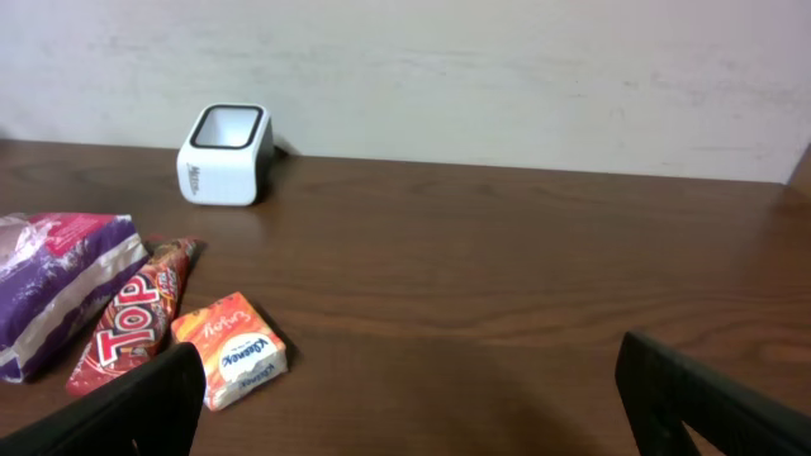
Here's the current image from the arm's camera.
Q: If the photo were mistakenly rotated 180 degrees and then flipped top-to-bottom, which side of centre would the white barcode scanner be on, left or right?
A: right
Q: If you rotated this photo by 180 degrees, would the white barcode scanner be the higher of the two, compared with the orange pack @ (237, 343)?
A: no
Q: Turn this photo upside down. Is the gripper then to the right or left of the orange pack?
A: left
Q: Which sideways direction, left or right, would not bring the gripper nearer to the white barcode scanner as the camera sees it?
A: right
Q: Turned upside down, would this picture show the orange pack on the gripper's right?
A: yes
